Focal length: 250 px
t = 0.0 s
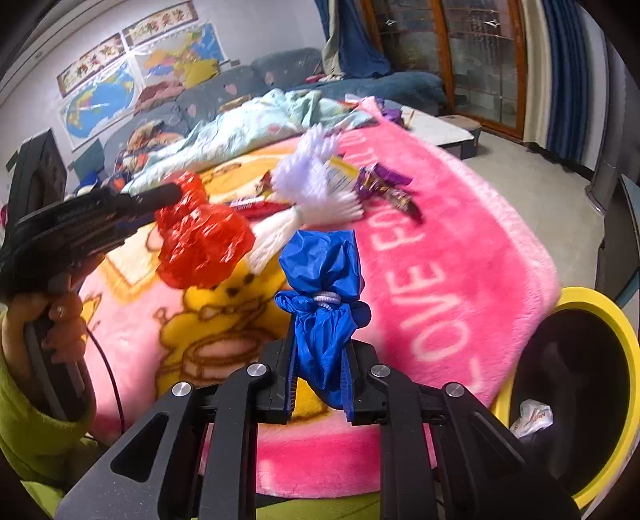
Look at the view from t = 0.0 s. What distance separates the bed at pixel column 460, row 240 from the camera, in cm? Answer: 20.9 cm.
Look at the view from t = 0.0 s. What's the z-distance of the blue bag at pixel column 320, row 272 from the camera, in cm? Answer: 10.9 cm.
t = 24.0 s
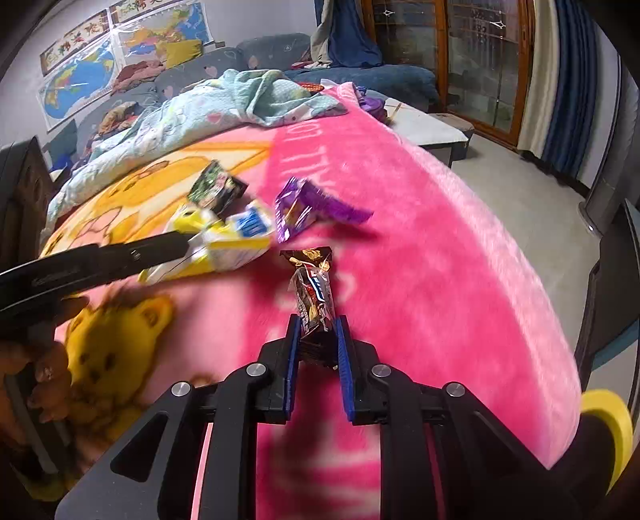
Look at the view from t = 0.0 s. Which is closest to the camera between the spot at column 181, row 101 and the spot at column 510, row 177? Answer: The spot at column 510, row 177.
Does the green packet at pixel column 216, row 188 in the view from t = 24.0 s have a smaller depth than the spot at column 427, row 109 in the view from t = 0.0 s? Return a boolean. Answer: True
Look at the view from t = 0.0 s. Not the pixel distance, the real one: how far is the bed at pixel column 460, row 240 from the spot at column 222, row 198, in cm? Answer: 36.5 cm.
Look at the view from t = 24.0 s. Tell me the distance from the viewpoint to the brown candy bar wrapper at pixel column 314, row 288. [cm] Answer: 12.4 cm.
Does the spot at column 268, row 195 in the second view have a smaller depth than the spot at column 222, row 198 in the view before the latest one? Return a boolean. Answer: True
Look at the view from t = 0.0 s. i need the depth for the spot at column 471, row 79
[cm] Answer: 145.5 cm.
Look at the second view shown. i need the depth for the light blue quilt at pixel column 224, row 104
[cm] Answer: 36.7 cm.
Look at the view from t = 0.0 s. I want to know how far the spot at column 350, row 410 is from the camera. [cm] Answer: 6.6 cm.
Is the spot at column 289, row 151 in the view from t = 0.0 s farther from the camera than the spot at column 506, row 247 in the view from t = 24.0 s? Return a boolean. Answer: True
